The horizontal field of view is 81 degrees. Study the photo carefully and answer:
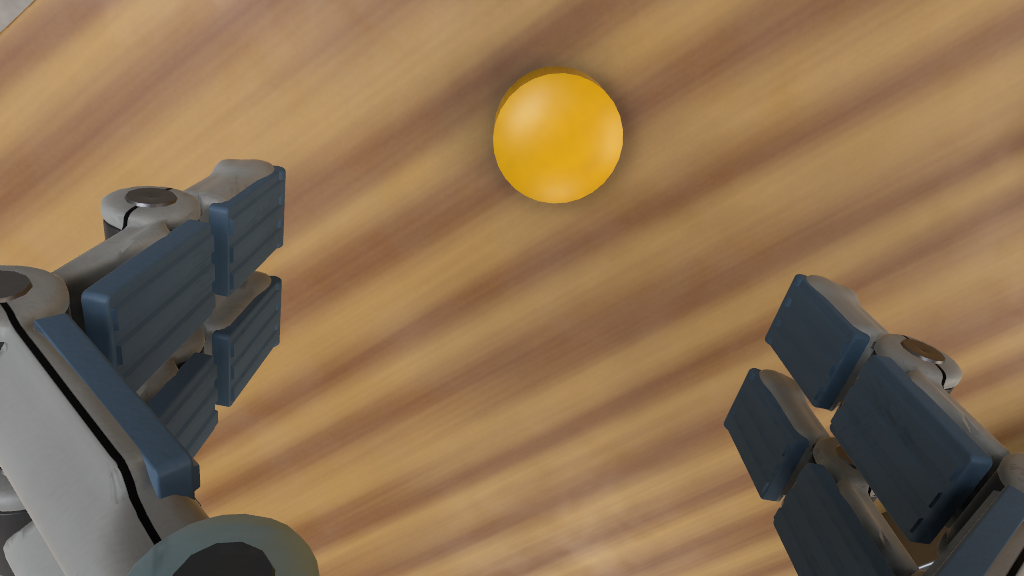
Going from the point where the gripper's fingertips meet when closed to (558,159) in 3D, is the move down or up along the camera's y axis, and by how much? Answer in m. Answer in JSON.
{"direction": "up", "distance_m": 0.060}

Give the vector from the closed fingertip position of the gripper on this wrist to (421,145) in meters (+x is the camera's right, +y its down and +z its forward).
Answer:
(-0.046, -0.072, 0.131)

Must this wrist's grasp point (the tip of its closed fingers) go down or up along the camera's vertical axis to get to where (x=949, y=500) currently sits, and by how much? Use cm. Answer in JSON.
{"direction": "down", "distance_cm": 2.8}

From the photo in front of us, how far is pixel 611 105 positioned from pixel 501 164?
2.07 inches

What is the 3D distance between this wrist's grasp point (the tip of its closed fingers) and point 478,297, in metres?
0.169

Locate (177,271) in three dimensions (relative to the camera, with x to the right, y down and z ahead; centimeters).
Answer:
(-5.2, -0.3, 9.3)

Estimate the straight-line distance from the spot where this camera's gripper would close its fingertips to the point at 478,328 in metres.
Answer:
0.179

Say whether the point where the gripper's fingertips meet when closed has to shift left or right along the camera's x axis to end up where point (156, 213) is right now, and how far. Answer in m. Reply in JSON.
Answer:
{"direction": "left", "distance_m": 0.063}

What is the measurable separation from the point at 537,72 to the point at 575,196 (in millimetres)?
56

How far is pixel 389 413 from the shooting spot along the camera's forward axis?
0.353 meters

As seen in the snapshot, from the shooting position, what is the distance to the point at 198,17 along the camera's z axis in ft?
0.832

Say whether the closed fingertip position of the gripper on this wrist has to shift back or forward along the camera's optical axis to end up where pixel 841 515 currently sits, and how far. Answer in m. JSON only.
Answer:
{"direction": "back", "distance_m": 0.036}

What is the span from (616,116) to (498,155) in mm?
53

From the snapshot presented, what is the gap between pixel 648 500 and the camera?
1.269 feet

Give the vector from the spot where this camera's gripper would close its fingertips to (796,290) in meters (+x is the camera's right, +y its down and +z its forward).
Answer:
(0.063, -0.004, -0.009)

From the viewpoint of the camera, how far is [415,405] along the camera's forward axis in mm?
350

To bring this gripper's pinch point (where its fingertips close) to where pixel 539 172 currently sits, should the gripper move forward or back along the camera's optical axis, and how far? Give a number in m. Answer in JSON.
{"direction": "forward", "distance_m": 0.108}

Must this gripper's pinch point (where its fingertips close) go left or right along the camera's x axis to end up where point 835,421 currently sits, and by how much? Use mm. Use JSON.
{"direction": "right", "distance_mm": 60}

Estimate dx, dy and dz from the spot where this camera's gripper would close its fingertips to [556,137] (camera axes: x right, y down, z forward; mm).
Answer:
(15, -68, 101)

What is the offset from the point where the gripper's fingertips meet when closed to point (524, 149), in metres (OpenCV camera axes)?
(0.001, -0.064, 0.104)
